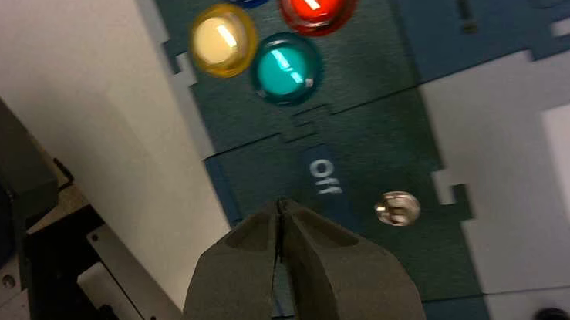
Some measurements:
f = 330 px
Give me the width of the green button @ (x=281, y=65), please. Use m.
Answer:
Approx. 0.021 m.
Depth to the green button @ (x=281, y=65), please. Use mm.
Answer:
Approx. 140 mm.
